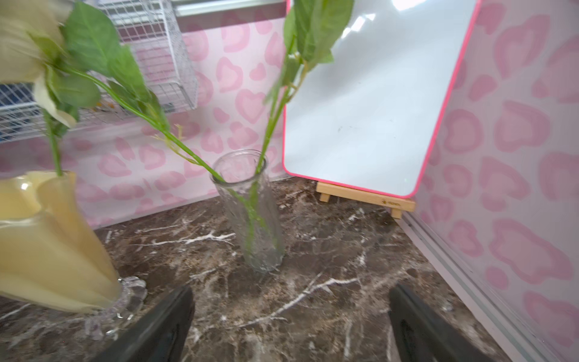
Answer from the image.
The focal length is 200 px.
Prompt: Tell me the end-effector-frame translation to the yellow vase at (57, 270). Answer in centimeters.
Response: The TCP reaches the yellow vase at (57, 270) after a tool-frame translation of 28.5 centimetres to the left, 11.5 centimetres down and 11.2 centimetres forward.

